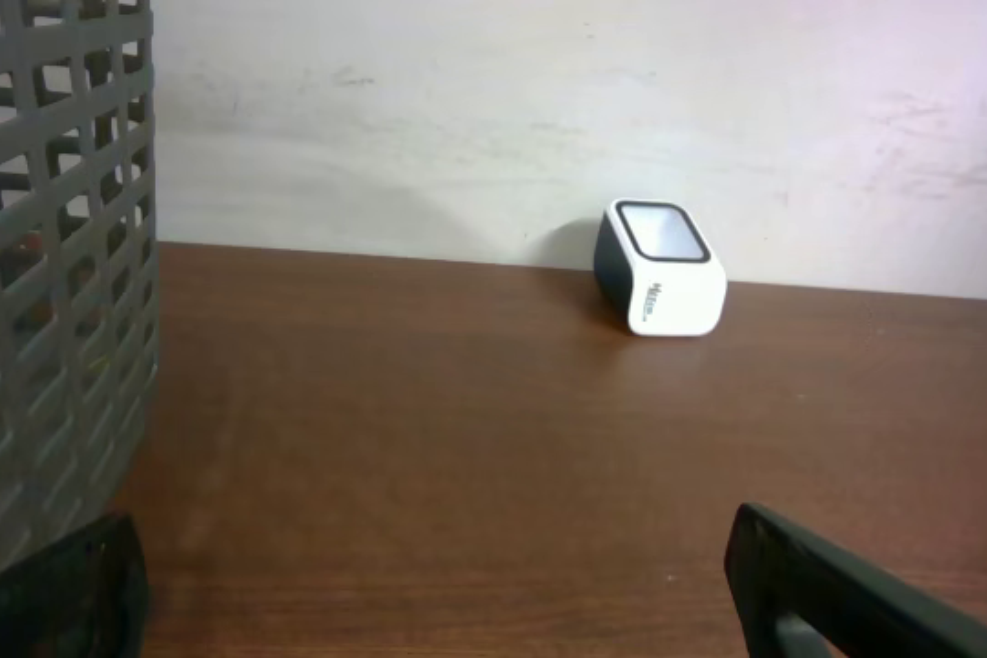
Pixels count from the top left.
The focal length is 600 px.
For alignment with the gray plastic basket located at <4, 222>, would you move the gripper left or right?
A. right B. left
B
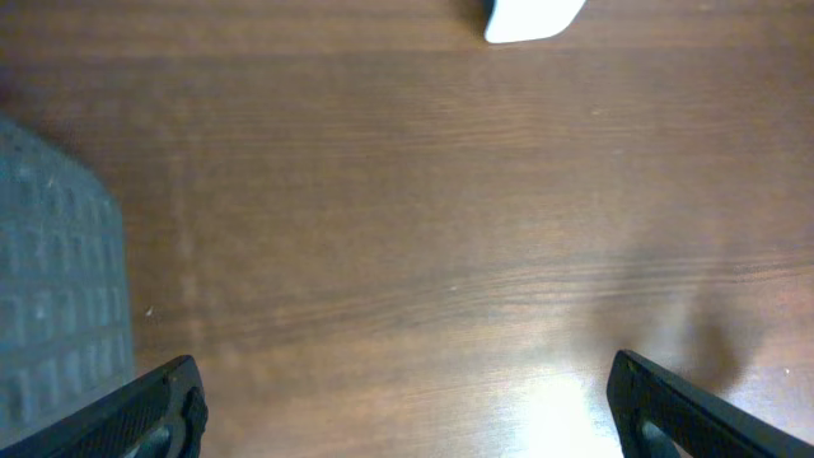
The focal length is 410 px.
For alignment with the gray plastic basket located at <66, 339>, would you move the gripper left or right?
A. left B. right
A
